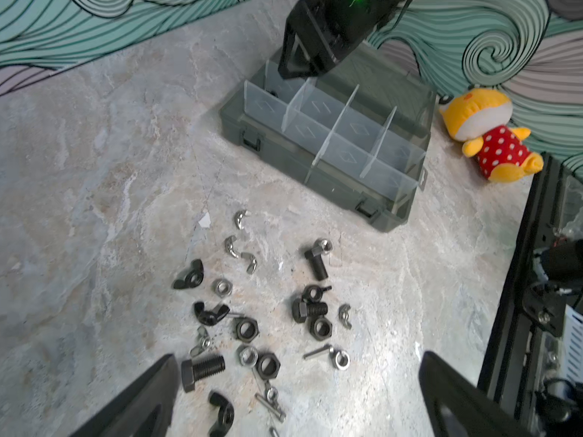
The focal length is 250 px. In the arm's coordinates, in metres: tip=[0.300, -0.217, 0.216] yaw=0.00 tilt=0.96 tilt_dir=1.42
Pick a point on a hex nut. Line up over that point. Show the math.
Hex nut: pixel (246, 324)
Going straight down, the gripper lands at: (263, 357)
Offset right in the picture ≈ -0.020 m
Offset up in the picture ≈ 0.031 m
Picture right, in the arm's axes = (cos(yaw), sin(yaw)) = (cos(0.00), sin(0.00)) = (1.000, 0.000)
Picture up, in the arm's axes = (-sin(yaw), cos(yaw)) = (0.000, 1.000)
Move = offset right × picture right + offset up × picture up = -0.020 × (1.000, 0.000) + 0.031 × (0.000, 1.000) = (-0.020, 0.031) m
New position = tip + move = (0.300, -0.217) + (-0.020, 0.031) = (0.280, -0.186) m
Distance to move = √((-0.020)² + 0.031²) = 0.037 m
Lined up before the move (within 0.02 m)? 0.037 ≥ 0.02, so no
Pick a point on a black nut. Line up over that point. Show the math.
Black nut: pixel (269, 364)
Going straight down, the gripper lands at: (263, 357)
Offset right in the picture ≈ 0.007 m
Offset up in the picture ≈ -0.007 m
Picture right, in the arm's axes = (cos(yaw), sin(yaw)) = (cos(0.00), sin(0.00)) = (1.000, 0.000)
Picture up, in the arm's axes = (-sin(yaw), cos(yaw)) = (0.000, 1.000)
Move = offset right × picture right + offset up × picture up = 0.007 × (1.000, 0.000) + (-0.007) × (0.000, 1.000) = (0.007, -0.007) m
New position = tip + move = (0.300, -0.217) + (0.007, -0.007) = (0.307, -0.224) m
Distance to move = √(0.007² + (-0.007)²) = 0.010 m
Lined up before the move (within 0.02 m)? 0.010 < 0.02, so yes
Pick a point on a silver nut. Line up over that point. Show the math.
Silver nut: pixel (246, 354)
Going straight down, the gripper lands at: (263, 357)
Offset right in the picture ≈ -0.018 m
Offset up in the picture ≈ 0.003 m
Picture right, in the arm's axes = (cos(yaw), sin(yaw)) = (cos(0.00), sin(0.00)) = (1.000, 0.000)
Picture up, in the arm's axes = (-sin(yaw), cos(yaw)) = (0.000, 1.000)
Move = offset right × picture right + offset up × picture up = -0.018 × (1.000, 0.000) + 0.003 × (0.000, 1.000) = (-0.018, 0.003) m
New position = tip + move = (0.300, -0.217) + (-0.018, 0.003) = (0.282, -0.214) m
Distance to move = √((-0.018)² + 0.003²) = 0.018 m
Lined up before the move (within 0.02 m)? 0.018 < 0.02, so yes
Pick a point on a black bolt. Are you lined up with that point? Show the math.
Black bolt: pixel (306, 310)
Going straight down, the gripper lands at: (263, 357)
Offset right in the picture ≈ 0.045 m
Offset up in the picture ≈ 0.044 m
Picture right, in the arm's axes = (cos(yaw), sin(yaw)) = (cos(0.00), sin(0.00)) = (1.000, 0.000)
Picture up, in the arm's axes = (-sin(yaw), cos(yaw)) = (0.000, 1.000)
Move = offset right × picture right + offset up × picture up = 0.045 × (1.000, 0.000) + 0.044 × (0.000, 1.000) = (0.045, 0.044) m
New position = tip + move = (0.300, -0.217) + (0.045, 0.044) = (0.345, -0.173) m
Distance to move = √(0.045² + 0.044²) = 0.063 m
Lined up (within 0.02 m)? 0.063 ≥ 0.02, so no
